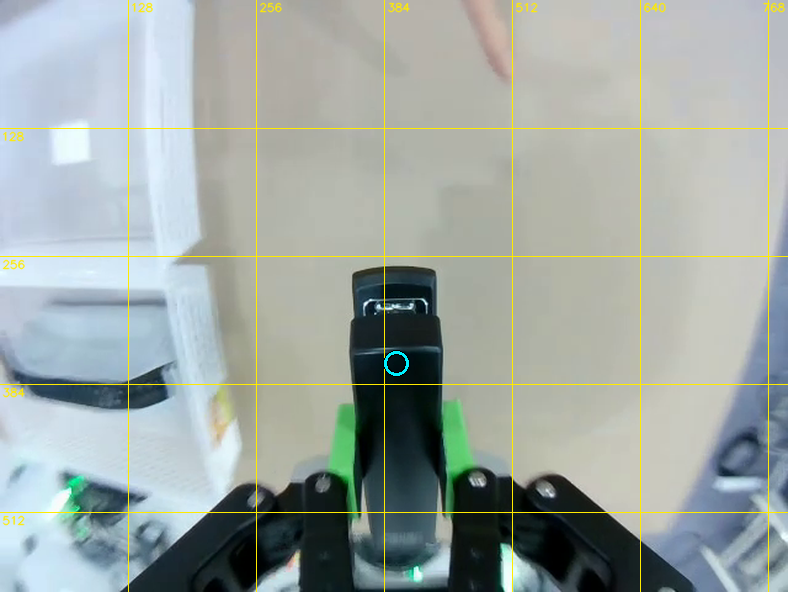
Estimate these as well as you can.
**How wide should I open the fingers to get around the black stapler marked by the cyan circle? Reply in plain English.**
A grasp on the black stapler marked by the cyan circle requires a jaw opening of about 1 in.

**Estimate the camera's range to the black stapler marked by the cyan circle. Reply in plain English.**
From the look of it, the black stapler marked by the cyan circle is 5 in from the camera.

